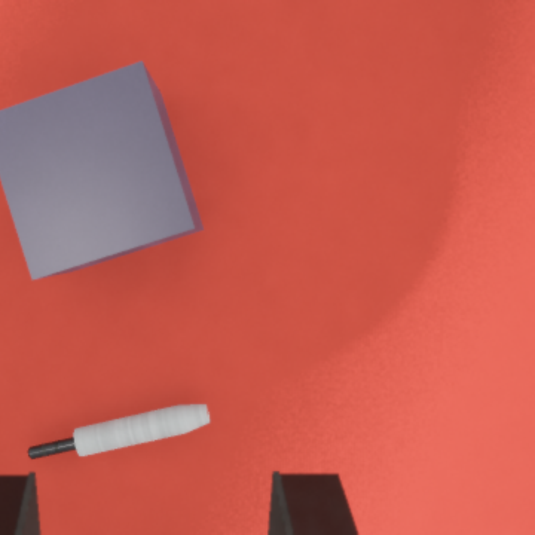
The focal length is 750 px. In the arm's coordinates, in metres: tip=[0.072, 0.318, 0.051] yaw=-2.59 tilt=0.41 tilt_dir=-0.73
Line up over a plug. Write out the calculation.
Plug: pixel (128, 431)
Spot straight below the gripper: (190, 401)
Error right in the picture ≈ -0.016 m
Error up in the picture ≈ -0.007 m
Picture right, in the arm's axes = (cos(yaw), sin(yaw)) = (cos(-2.59), sin(-2.59)) = (-0.852, -0.524)
Picture up, in the arm's axes = (-sin(yaw), cos(yaw)) = (0.524, -0.852)
Move = error right × picture right + error up × picture up = -0.016 × (-0.852, -0.524) + (-0.007) × (0.524, -0.852) = (0.010, 0.014) m
Target = tip + move = (0.072, 0.318) + (0.010, 0.014) = (0.082, 0.332) m
Length of the move = √(0.010² + 0.014²) = 0.017 m
Lined up before moving (within 0.02 m)? 0.017 < 0.02, so yes
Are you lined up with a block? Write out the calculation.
Block: pixel (92, 171)
Spot straight below the gripper: (190, 401)
Error right in the picture ≈ -0.018 m
Error up in the picture ≈ 0.058 m
Picture right, in the arm's axes = (cos(yaw), sin(yaw)) = (cos(-2.59), sin(-2.59)) = (-0.852, -0.524)
Picture up, in the arm's axes = (-sin(yaw), cos(yaw)) = (0.524, -0.852)
Move = error right × picture right + error up × picture up = -0.018 × (-0.852, -0.524) + 0.058 × (0.524, -0.852) = (0.046, -0.040) m
Target = tip + move = (0.072, 0.318) + (0.046, -0.040) = (0.118, 0.278) m
Length of the move = √(0.046² + (-0.040)²) = 0.061 m
Lined up (within 0.02 m)? 0.061 ≥ 0.02, so no
